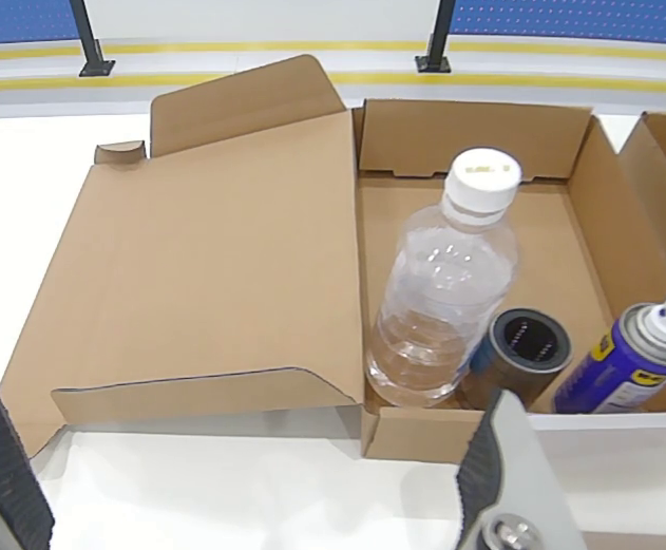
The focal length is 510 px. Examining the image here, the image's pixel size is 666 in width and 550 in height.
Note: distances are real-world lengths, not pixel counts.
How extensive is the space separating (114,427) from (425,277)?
236mm

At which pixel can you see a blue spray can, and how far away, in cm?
(630, 357), 30.6 cm

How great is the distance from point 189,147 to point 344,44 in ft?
6.771

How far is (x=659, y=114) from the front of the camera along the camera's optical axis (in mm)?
521

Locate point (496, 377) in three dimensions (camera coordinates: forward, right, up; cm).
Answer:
(32.7, 10.3, -6.4)

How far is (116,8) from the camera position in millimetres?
2208

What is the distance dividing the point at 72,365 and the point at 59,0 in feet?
7.773

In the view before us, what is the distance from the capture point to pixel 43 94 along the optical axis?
7.144ft

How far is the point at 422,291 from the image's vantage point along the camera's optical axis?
285 mm

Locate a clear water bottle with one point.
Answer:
[438,286]

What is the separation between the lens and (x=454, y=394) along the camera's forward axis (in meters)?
0.374

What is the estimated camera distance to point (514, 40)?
7.933ft

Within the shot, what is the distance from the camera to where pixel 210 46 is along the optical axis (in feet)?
7.715

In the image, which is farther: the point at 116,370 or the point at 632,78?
the point at 632,78

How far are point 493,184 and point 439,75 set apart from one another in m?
2.289

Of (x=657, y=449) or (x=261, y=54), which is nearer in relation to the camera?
(x=657, y=449)

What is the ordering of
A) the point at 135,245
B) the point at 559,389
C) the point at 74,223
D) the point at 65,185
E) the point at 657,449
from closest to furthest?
the point at 657,449, the point at 559,389, the point at 135,245, the point at 74,223, the point at 65,185

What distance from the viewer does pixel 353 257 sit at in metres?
0.374

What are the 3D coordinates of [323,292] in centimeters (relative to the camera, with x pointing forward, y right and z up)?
(35.6, -0.7, -1.2)
